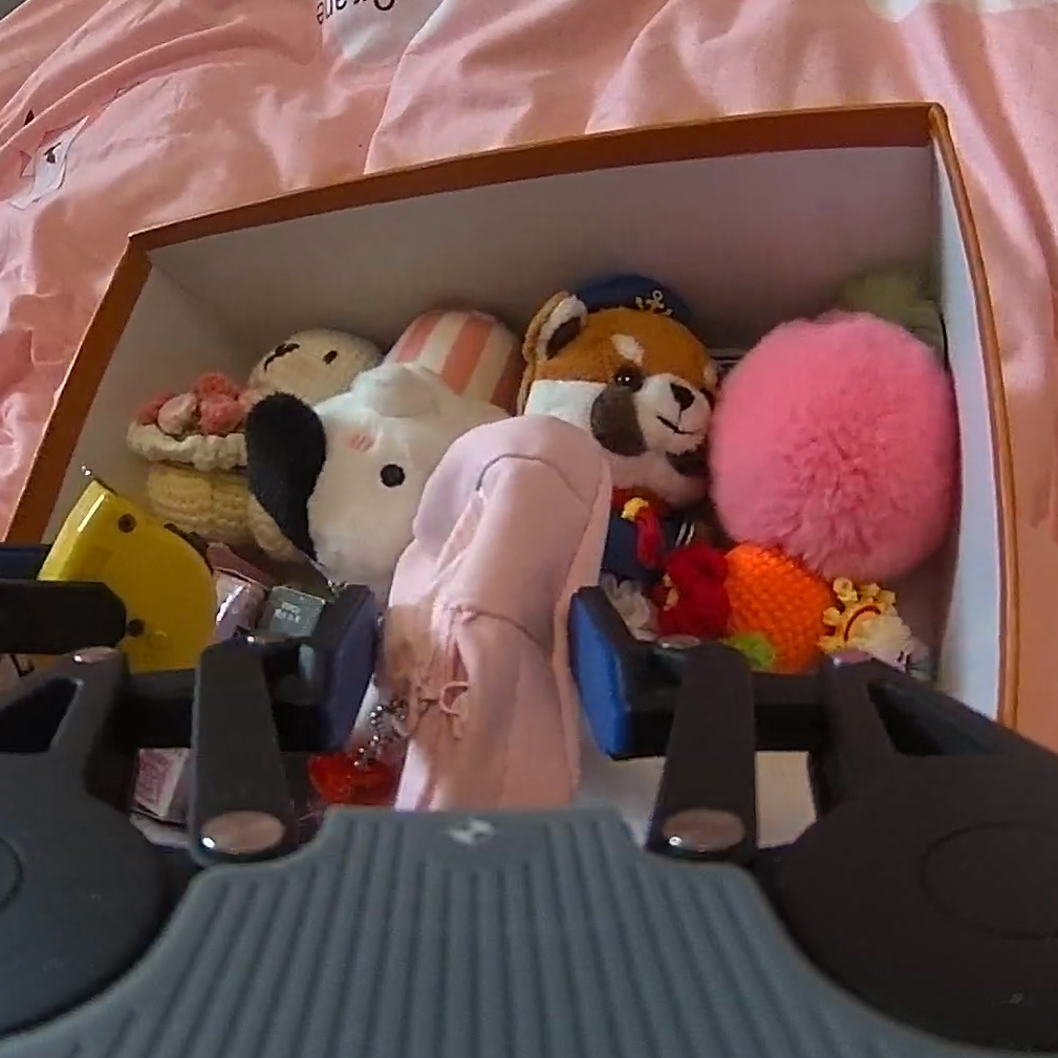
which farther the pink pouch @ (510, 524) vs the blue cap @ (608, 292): blue cap
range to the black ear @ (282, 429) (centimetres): 25
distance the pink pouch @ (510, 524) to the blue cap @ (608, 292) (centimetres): 14
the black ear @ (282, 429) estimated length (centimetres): 5
